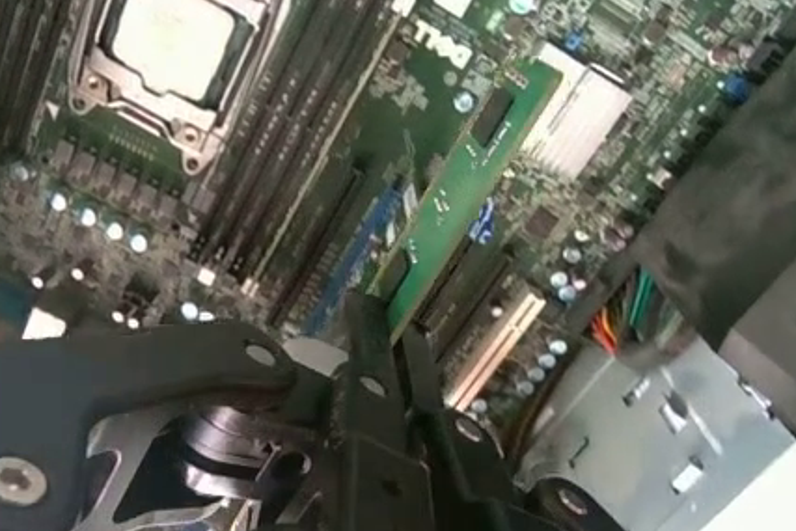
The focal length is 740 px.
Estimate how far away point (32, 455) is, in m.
0.078
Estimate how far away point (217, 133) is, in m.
0.330
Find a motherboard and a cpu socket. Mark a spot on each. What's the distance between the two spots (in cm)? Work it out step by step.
Motherboard: pixel (191, 131), depth ≈ 32.5 cm
Cpu socket: pixel (187, 12), depth ≈ 30.1 cm
Gap across the image ≈ 4.1 cm
Depth gap = 32.5 − 30.1 = 2.4 cm
Distance = √(gap across the image² + depth gap²) = √(4.1² + 2.4²) = 4.8 cm
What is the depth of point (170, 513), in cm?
10.9
